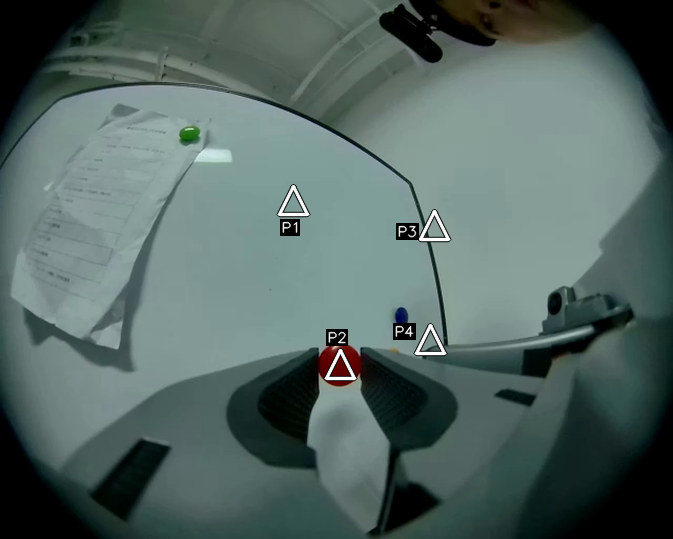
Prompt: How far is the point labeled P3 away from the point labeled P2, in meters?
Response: ~0.657 m

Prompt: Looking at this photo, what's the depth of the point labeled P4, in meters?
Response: ~0.277 m

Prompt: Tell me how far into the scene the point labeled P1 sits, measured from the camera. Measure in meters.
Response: ~0.193 m

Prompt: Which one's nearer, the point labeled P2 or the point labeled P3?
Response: the point labeled P2

